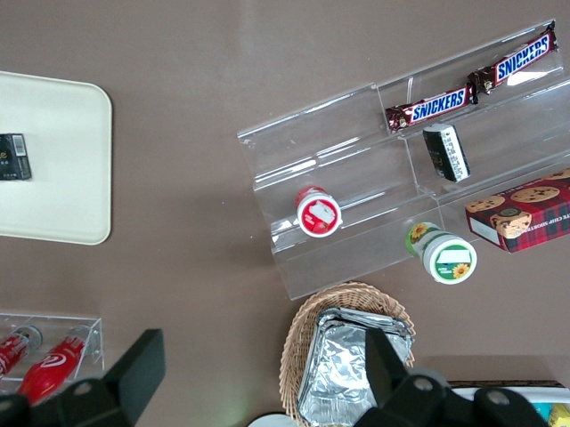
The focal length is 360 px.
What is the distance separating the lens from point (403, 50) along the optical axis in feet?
1.78

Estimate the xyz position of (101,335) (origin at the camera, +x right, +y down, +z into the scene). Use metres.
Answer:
(-0.344, 0.229, 0.649)

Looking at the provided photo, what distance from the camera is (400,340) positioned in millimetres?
569

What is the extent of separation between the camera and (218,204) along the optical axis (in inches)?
23.34

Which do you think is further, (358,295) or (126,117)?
(358,295)

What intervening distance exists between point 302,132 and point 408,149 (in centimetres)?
17.6

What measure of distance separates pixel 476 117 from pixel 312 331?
1.476ft

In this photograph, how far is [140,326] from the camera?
64.5 cm

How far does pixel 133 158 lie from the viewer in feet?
1.88

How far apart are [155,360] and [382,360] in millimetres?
81

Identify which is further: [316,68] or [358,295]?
[358,295]

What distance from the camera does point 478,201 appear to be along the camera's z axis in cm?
47.2

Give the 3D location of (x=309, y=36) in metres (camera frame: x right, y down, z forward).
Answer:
(0.028, -0.262, 0.531)

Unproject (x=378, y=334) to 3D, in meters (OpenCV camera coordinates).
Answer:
(0.033, 0.046, 0.130)

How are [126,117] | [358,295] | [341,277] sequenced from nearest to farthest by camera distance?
[341,277], [126,117], [358,295]

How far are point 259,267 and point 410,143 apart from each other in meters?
0.33

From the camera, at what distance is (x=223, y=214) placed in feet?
1.96

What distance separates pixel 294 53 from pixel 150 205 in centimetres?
33.5

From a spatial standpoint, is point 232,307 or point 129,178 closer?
point 129,178

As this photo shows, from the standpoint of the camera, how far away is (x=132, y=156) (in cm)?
57.2

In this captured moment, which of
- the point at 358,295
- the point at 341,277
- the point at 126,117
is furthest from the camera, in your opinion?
the point at 358,295

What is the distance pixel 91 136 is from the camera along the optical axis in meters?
0.56

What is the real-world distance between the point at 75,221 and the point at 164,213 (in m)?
0.15
